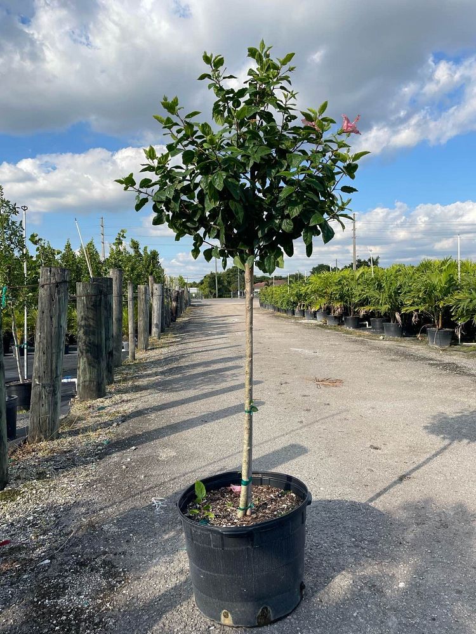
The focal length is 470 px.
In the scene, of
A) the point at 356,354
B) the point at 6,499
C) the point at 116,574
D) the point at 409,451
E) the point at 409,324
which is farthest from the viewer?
the point at 409,324

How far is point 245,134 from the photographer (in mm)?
2447

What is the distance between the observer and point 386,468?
418cm

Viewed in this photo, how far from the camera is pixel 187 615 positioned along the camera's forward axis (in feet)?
8.00

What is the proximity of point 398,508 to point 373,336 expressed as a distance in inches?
471

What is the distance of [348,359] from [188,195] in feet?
27.9

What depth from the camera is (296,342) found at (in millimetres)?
14086

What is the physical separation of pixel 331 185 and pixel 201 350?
10876mm

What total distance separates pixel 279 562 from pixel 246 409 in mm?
797

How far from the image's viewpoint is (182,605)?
2.52 meters

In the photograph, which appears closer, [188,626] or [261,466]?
[188,626]

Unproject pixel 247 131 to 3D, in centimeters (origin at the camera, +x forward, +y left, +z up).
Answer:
(241, -5, 95)

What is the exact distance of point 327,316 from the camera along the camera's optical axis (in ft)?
66.5

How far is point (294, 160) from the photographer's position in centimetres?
231

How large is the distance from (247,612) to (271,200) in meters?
2.10

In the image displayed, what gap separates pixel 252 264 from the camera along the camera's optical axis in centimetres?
259

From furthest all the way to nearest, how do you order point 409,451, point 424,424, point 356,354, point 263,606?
1. point 356,354
2. point 424,424
3. point 409,451
4. point 263,606

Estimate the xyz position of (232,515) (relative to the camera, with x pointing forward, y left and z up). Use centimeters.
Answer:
(267, 3, -113)

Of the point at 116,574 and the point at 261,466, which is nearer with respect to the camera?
the point at 116,574

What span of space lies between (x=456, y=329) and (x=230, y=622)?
36.9ft

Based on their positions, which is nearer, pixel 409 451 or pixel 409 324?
pixel 409 451

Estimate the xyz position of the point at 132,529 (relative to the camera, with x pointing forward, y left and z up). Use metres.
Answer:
(3.30, 0.74, -1.50)

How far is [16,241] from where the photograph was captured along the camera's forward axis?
6.75 meters
